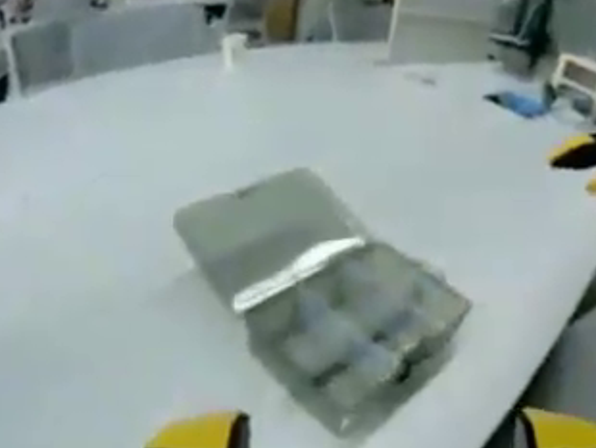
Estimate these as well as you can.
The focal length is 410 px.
[request] What's the camera's distance to the white worktop at pixel column 31, row 295?
(A) 0.369 m
(B) 0.084 m
(C) 0.176 m
[reply] (A) 0.369 m
[request] Estimate the camera's range to the point at column 250, row 139.
(A) 0.685 m
(B) 2.382 m
(C) 0.367 m
(D) 1.277 m
[reply] (A) 0.685 m
[request] Quick one: depth of the point at column 383, row 62?
(A) 0.438 m
(B) 0.256 m
(C) 0.750 m
(D) 1.283 m
[reply] (D) 1.283 m
[request] From where this photo was taken, how far away is the point at column 333, row 174?
(A) 2.601 m
(B) 1.253 m
(C) 0.604 m
(D) 0.291 m
[reply] (C) 0.604 m
[request] What is the distance between the camera and the point at column 393, row 31?
(A) 0.543 m
(B) 1.159 m
[reply] (B) 1.159 m
[request] depth of the point at column 475, row 404
(A) 0.295 m
(B) 0.189 m
[reply] (A) 0.295 m
[request] Where along the depth axis is the point at column 314, row 189, counting from the camera?
(A) 0.442 m
(B) 0.219 m
[reply] (A) 0.442 m
